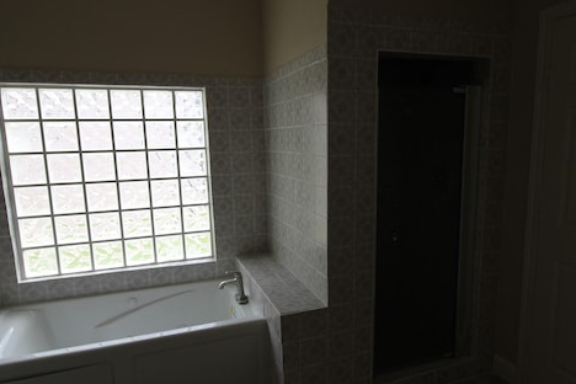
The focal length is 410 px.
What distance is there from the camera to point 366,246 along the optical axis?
214cm

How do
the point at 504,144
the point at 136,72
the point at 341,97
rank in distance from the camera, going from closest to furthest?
the point at 341,97 → the point at 504,144 → the point at 136,72

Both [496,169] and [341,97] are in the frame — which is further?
[496,169]

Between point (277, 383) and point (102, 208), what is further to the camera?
point (102, 208)

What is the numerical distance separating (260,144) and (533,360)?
2236mm

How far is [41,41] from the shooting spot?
2.61 m

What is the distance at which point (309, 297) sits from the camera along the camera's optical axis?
226cm

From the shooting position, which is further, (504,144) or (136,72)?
(136,72)

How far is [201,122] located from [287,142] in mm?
791

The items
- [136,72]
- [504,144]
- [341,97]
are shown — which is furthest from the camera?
[136,72]

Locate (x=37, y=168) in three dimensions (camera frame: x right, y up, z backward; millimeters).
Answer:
(-1618, 150, -2758)

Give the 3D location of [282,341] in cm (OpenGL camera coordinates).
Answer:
(-3, -76, -207)

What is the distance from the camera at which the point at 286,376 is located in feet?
6.88

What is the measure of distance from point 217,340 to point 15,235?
5.06 ft

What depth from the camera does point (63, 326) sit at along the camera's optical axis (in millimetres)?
2733

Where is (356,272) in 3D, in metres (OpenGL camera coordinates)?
(0.36, -0.43, -2.14)

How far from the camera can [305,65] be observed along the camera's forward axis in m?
2.24

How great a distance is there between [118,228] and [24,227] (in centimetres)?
57

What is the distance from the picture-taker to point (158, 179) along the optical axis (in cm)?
301

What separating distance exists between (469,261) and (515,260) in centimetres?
25

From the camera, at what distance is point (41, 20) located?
2.60m

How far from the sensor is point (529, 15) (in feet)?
7.27

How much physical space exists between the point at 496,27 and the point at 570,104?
59 cm
